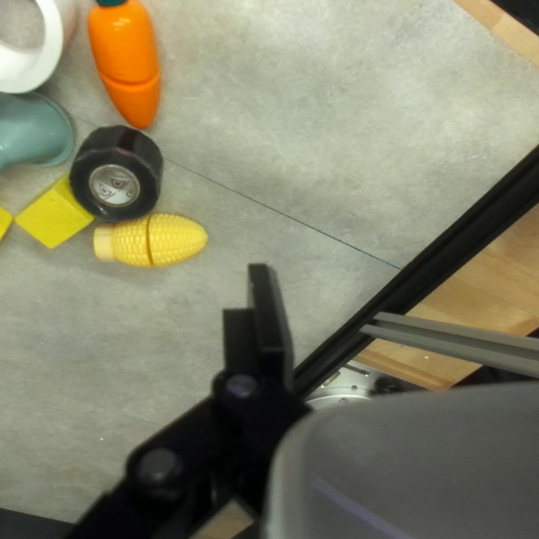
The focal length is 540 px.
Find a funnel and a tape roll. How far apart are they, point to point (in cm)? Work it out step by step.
Funnel: at (28, 122), depth ≈ 32.2 cm
Tape roll: at (118, 161), depth ≈ 32.2 cm
Difference in the image plane ≈ 5.9 cm
Depth difference = 32.2 - 32.2 = 0.0 cm
Total distance = √(difference in the image plane² + depth difference²) = √(5.9² + 0.0²) = 5.9 cm
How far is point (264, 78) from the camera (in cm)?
31.9
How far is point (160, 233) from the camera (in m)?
0.37
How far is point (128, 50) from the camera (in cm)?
28.0
